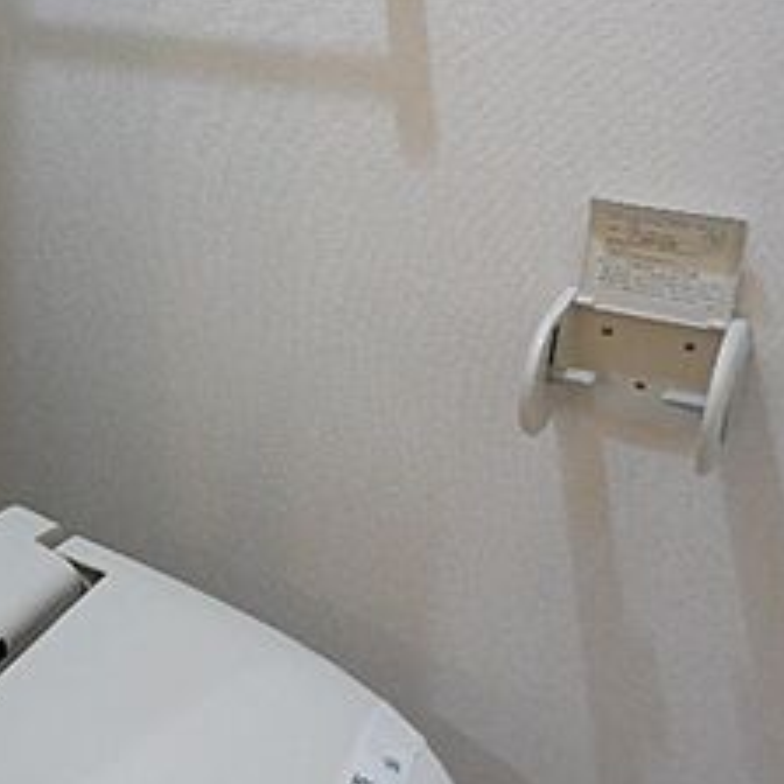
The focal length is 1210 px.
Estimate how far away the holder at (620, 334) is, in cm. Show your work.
Opposite edges: (684, 209), (632, 441)
True span ≈ 18.4 cm
Span in the image = √((684 − 632)² + (441 − 209)²) = 238 px
Depth = focal length × true span / span in the image = 1210 × 18.4 / 238 = 93.5 cm
